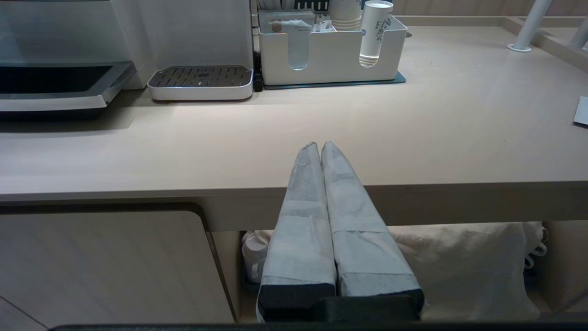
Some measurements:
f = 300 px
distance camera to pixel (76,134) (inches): 19
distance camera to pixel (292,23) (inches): 21
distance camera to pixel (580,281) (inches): 27
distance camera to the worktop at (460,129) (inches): 20
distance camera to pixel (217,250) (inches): 20
